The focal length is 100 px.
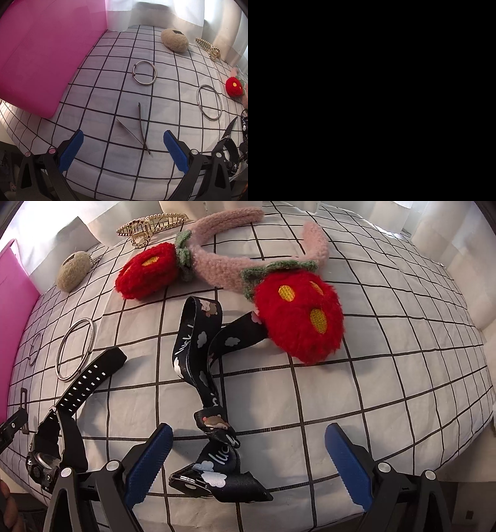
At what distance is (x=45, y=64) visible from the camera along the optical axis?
93 mm

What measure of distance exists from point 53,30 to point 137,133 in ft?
0.582

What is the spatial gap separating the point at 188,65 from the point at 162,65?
0.062 m

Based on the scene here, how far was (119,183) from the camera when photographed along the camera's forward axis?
0.308 ft

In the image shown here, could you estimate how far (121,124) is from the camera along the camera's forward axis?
5.07 inches

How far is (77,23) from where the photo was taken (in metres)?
0.117

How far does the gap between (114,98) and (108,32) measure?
0.212m

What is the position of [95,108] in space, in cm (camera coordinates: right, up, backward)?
(-4.2, -1.2, -14.1)

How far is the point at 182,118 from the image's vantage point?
4.94 inches

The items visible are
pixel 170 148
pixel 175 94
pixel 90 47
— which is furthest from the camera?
pixel 90 47

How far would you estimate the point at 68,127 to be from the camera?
130mm

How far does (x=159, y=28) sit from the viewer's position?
0.240 meters

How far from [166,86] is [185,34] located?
0.199m

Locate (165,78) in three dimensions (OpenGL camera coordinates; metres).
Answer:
(0.070, 0.037, -0.156)

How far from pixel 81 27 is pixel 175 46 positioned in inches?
7.47

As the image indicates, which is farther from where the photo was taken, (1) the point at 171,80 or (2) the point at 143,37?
(2) the point at 143,37

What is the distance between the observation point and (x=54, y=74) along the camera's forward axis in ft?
0.386

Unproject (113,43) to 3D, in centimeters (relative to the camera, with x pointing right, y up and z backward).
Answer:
(-2.5, 13.3, -20.7)

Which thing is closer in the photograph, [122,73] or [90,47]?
[122,73]

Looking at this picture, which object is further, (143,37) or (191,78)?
(143,37)

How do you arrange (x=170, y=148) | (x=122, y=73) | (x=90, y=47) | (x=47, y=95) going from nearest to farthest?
(x=170, y=148) → (x=47, y=95) → (x=122, y=73) → (x=90, y=47)

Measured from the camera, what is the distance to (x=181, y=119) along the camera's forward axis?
0.411 feet

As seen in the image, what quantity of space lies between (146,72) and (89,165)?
6.59 inches
